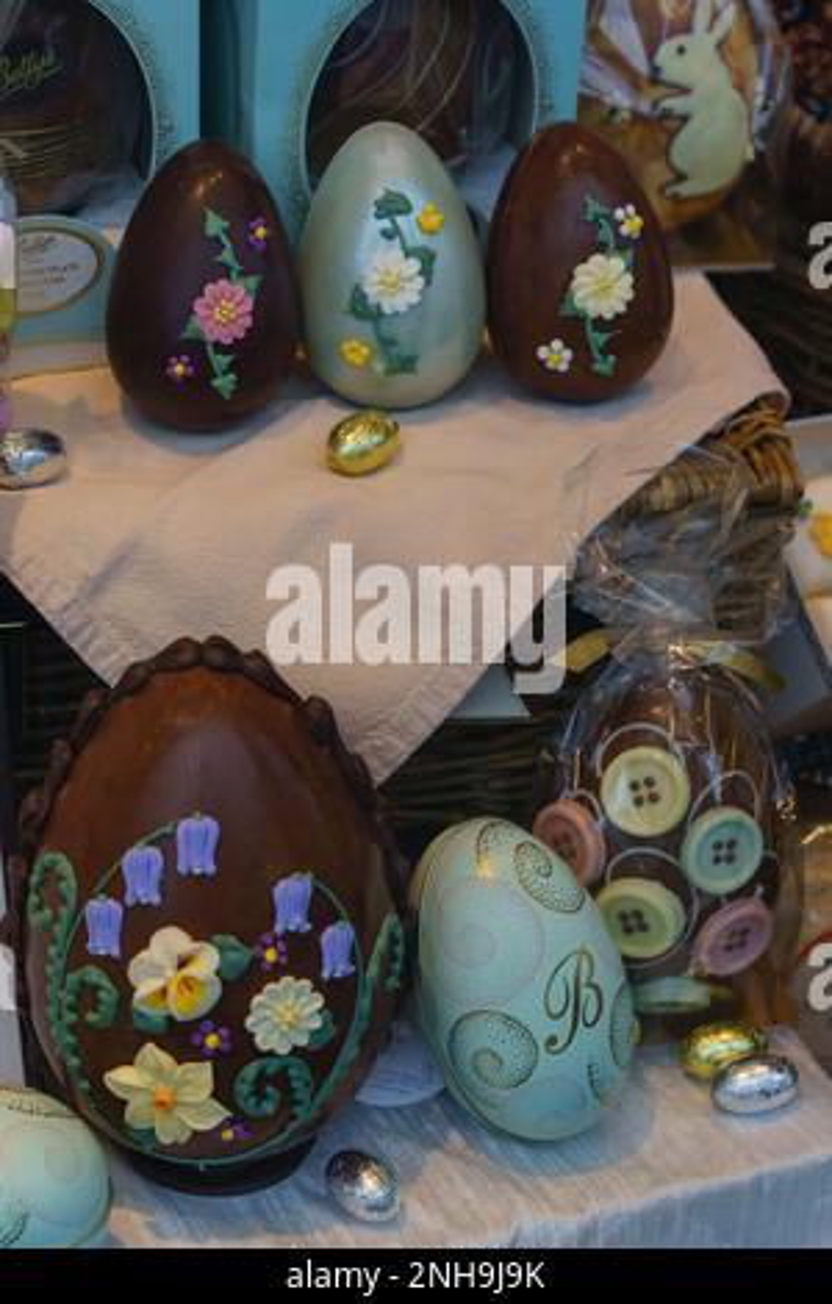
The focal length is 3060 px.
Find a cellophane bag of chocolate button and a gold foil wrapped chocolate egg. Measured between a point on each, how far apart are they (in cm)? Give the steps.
Cellophane bag of chocolate button: pixel (678, 825), depth ≈ 128.8 cm
Gold foil wrapped chocolate egg: pixel (719, 1047), depth ≈ 129.0 cm
Offset in the image plane ≈ 9.5 cm
Depth offset = 129.0 - 128.8 = 0.2 cm
Distance = √(offset in the image plane² + depth offset²) = √(9.5² + 0.2²) = 9.5 cm
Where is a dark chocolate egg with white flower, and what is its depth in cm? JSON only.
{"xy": [209, 919], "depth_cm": 117.0}
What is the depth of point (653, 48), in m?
1.43
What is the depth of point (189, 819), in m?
1.17
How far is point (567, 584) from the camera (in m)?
1.32
